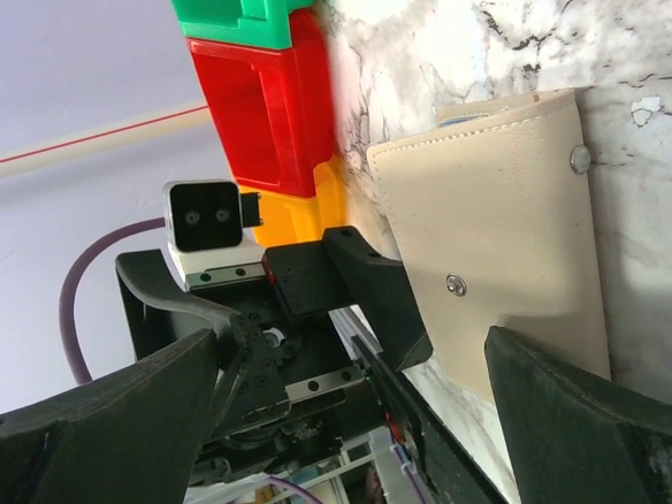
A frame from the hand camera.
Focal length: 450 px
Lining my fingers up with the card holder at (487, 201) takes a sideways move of 4 cm to the right.
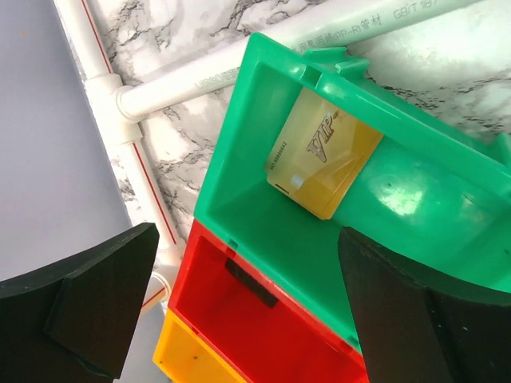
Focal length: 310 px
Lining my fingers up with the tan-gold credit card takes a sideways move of 5 cm to the right.
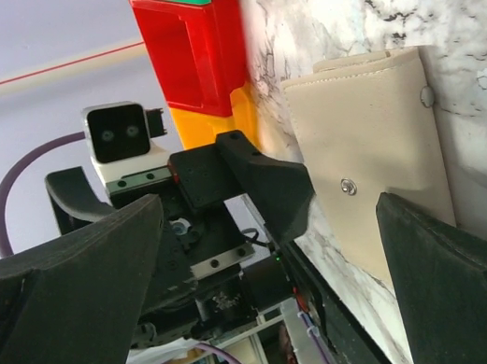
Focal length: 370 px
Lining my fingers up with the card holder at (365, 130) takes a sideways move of 4 cm to the right.
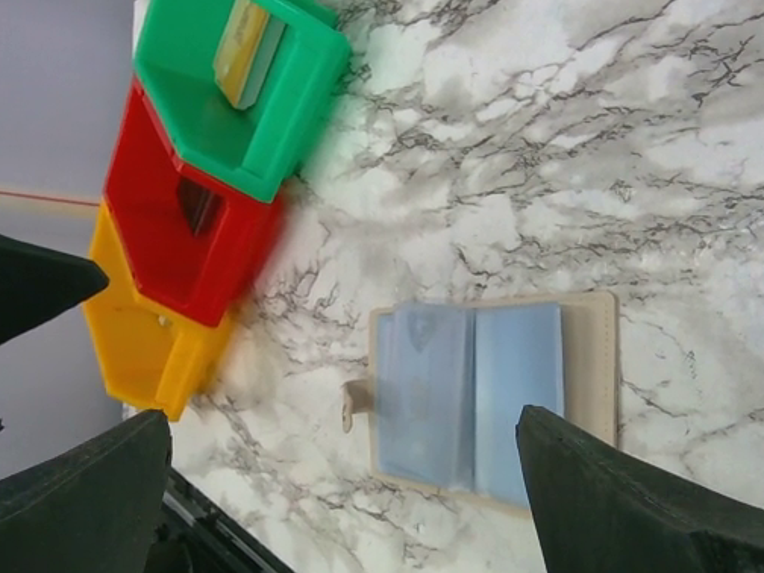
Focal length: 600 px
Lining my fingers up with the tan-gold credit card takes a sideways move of 8 cm to the left.
